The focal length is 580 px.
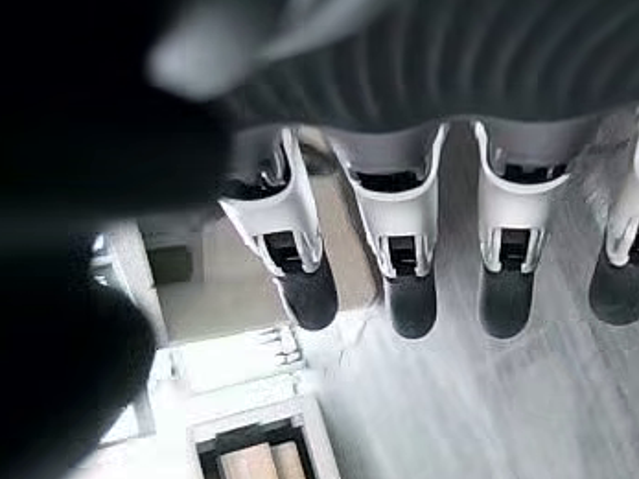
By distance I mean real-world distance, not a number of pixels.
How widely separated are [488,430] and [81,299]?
1420 millimetres

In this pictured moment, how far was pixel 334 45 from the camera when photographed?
0.07 metres

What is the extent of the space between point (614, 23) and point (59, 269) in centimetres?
6.3

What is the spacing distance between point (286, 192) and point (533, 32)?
0.216 feet

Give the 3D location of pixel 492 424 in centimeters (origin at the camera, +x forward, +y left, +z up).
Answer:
(131.5, -41.3, -44.2)

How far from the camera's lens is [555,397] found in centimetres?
107.3

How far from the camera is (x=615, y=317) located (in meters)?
0.14

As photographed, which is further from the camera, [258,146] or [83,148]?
[258,146]

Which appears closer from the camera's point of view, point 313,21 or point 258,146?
point 313,21

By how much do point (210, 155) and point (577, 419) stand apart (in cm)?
113.0

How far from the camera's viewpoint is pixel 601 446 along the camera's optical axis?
3.205ft

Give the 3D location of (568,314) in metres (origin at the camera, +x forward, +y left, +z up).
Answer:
(1.000, -0.449, -0.132)

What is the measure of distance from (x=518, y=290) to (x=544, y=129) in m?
0.09

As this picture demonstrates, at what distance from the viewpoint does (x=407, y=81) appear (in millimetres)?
68

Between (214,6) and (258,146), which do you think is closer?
(214,6)

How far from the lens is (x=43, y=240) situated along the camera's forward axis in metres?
0.06

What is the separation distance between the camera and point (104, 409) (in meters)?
0.07

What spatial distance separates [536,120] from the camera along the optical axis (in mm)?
71

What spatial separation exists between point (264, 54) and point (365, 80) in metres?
0.01

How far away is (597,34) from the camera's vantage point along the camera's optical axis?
2.46 inches

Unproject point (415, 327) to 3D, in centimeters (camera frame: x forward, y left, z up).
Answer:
(17.2, -2.9, -2.6)
